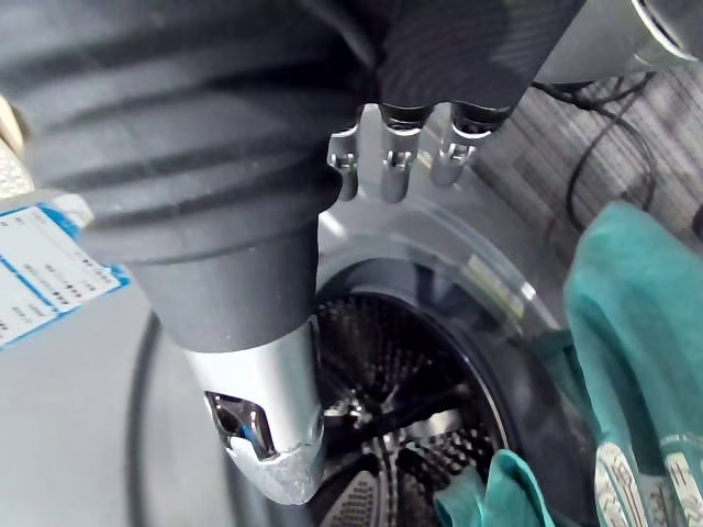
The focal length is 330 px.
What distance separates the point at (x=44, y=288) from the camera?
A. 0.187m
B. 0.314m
A.
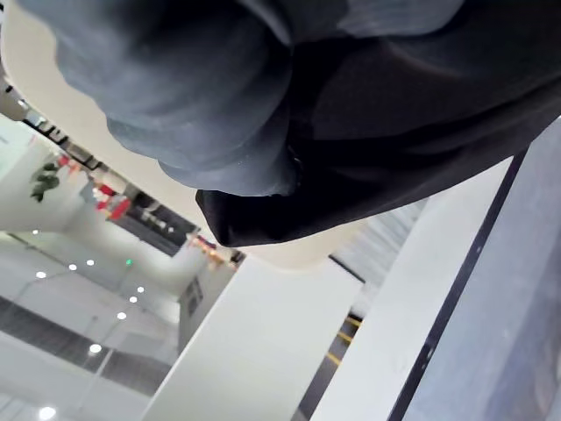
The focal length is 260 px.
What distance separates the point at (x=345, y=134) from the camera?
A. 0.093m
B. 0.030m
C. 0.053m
A.
